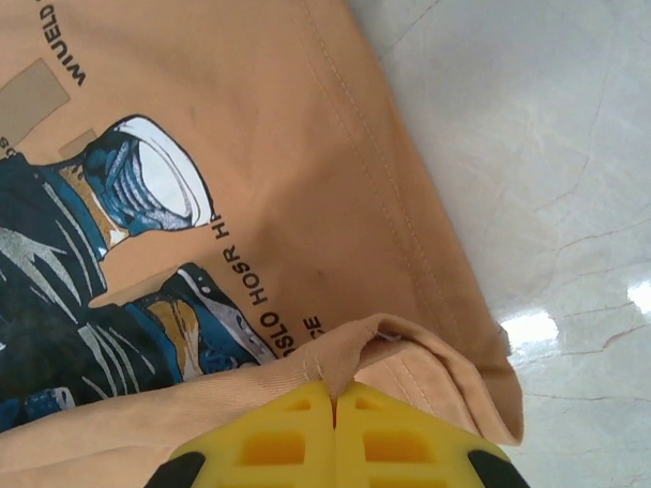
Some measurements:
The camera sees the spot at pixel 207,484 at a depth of 0.056 m.
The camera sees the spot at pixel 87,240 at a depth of 0.189 m.
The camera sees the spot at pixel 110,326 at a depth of 0.202 m.
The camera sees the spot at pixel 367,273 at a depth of 0.153 m.
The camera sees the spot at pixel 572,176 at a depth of 0.132 m.
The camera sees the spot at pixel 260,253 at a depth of 0.165 m.
